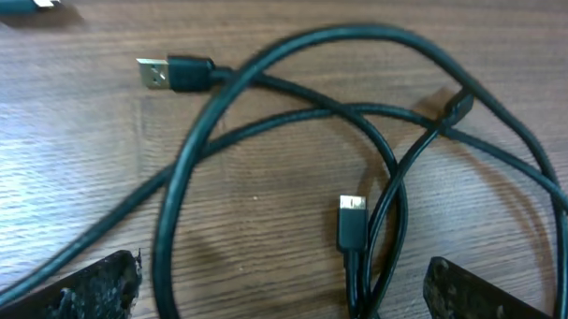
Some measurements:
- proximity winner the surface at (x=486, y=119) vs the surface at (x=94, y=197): surface at (x=94, y=197)
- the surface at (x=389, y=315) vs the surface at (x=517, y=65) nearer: surface at (x=389, y=315)
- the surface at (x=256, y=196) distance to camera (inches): 6
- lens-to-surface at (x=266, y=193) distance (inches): 6
